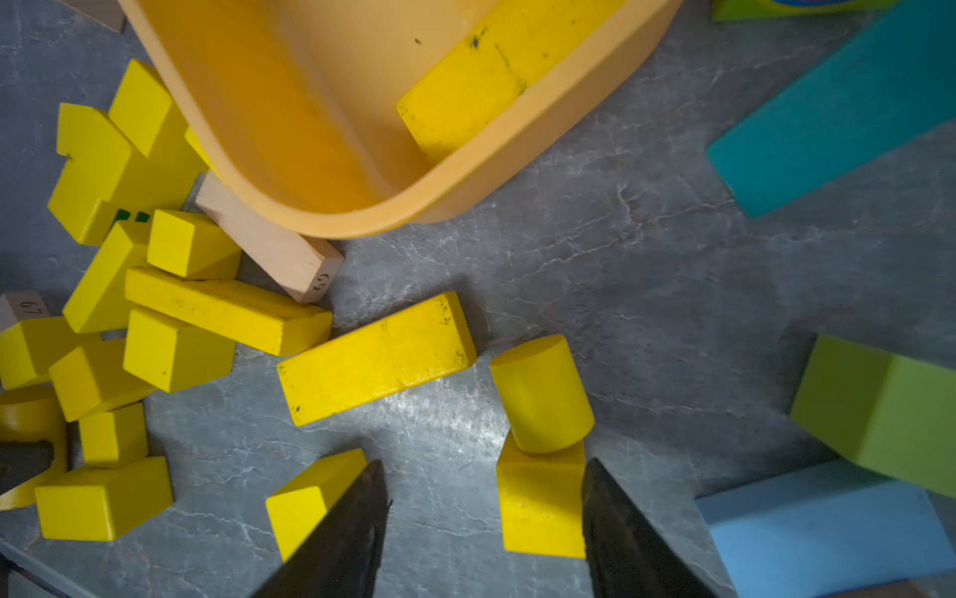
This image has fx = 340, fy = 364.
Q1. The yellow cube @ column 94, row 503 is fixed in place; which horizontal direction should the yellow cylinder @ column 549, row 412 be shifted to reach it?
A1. left

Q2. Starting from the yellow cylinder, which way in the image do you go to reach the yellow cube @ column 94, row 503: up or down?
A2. down

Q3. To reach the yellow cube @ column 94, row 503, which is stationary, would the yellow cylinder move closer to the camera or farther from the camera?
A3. farther

